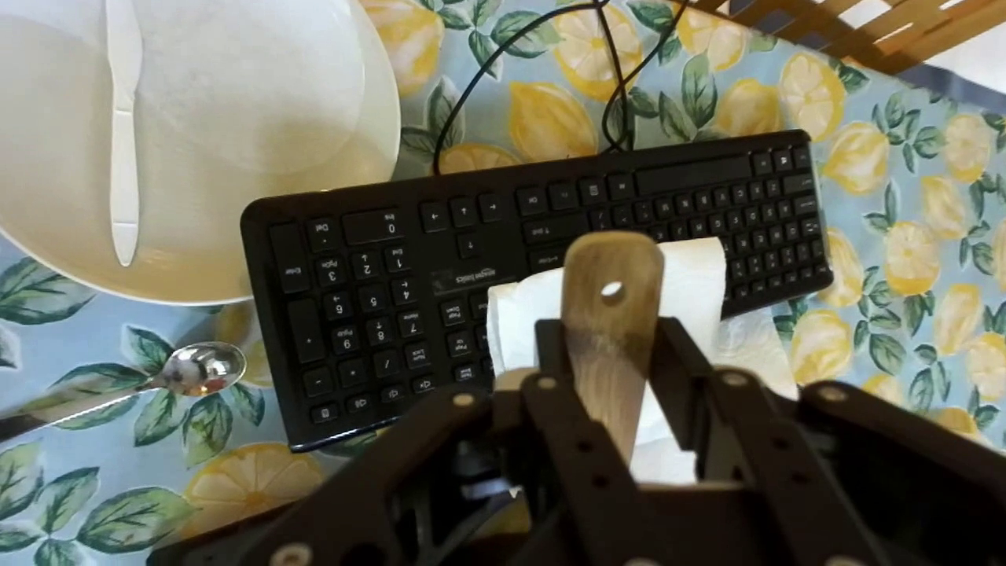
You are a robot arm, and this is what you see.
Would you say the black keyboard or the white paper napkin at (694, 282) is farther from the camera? the white paper napkin
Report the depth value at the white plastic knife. 305mm
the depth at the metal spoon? 310mm
